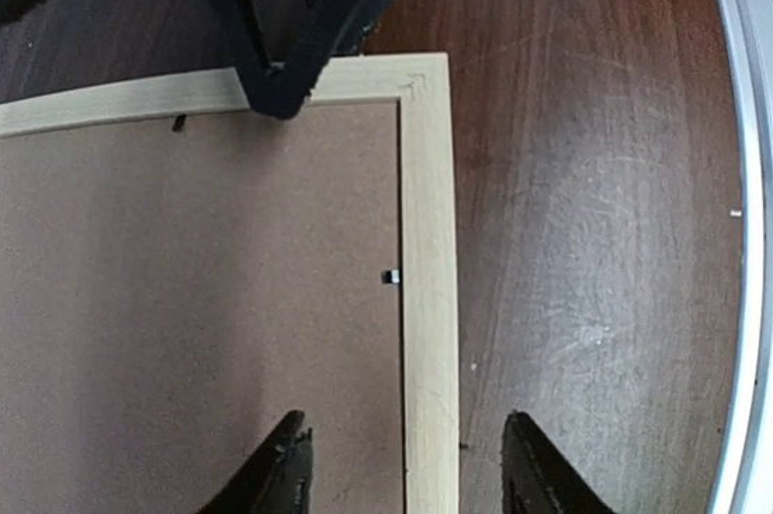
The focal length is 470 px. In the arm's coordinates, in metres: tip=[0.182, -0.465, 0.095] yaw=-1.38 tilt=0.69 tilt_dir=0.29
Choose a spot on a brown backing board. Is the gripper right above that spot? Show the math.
Brown backing board: pixel (158, 288)
Spot straight below the gripper: (422, 391)
Gap right in the picture: about -0.108 m
Gap up in the picture: about 0.033 m
Picture right, in the arm's axes = (cos(yaw), sin(yaw)) = (cos(-1.38), sin(-1.38)) = (0.190, -0.982)
Picture up, in the arm's axes = (-sin(yaw), cos(yaw)) = (0.982, 0.190)
Move = gap right * picture right + gap up * picture up = -0.108 * (0.190, -0.982) + 0.033 * (0.982, 0.190) = (0.012, 0.112) m
New position = tip + move = (0.182, -0.465) + (0.012, 0.112) = (0.194, -0.353) m
Length of the move = sqrt(0.012^2 + 0.112^2) = 0.113 m
Lined up (within 0.02 m)? 0.113 >= 0.02, so no
